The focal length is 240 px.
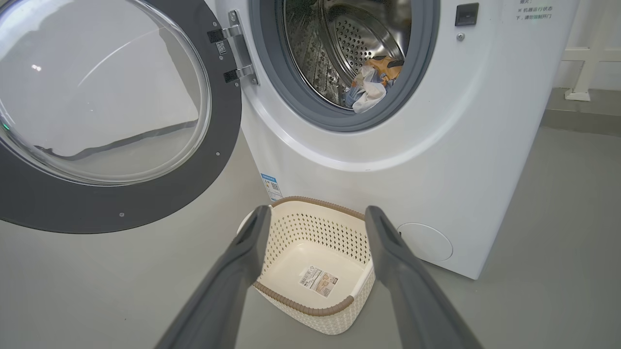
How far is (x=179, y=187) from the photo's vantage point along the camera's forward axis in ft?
1.535

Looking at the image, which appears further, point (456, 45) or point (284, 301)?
point (284, 301)

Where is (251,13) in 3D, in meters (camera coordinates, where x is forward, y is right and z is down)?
(0.422, -0.103, -0.283)

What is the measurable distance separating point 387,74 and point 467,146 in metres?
0.223

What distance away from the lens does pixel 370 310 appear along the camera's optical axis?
449mm

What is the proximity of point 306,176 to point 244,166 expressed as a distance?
51.7 centimetres

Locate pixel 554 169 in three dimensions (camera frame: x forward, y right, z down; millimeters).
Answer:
(659, 705, -5)

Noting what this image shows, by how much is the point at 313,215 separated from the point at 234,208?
350 millimetres

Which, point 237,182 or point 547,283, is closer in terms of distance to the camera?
point 547,283

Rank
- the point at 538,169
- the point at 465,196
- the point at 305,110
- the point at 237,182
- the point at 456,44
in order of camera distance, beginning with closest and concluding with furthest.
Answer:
the point at 456,44 → the point at 465,196 → the point at 305,110 → the point at 538,169 → the point at 237,182

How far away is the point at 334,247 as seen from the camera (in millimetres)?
579

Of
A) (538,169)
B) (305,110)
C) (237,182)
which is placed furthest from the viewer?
(237,182)

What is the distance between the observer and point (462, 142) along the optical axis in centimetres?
31.4

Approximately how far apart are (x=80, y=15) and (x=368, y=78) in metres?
0.455

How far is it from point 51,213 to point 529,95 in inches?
25.70

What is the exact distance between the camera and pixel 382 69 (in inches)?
18.75

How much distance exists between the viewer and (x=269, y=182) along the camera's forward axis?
701 mm

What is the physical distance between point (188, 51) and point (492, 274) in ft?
2.317

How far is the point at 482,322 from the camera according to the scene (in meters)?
0.397

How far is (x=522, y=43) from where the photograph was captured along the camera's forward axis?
22.6 centimetres

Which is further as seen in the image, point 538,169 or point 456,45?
point 538,169

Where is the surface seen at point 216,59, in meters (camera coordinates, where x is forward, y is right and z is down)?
(0.446, -0.174, -0.211)

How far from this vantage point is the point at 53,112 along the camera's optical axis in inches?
12.73
